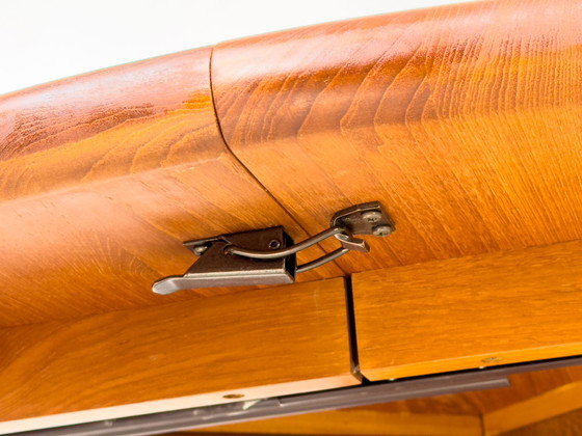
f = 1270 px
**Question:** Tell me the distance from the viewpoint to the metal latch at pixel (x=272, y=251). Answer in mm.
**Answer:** 405 mm

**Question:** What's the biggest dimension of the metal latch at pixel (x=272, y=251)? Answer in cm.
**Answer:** 8.0 cm

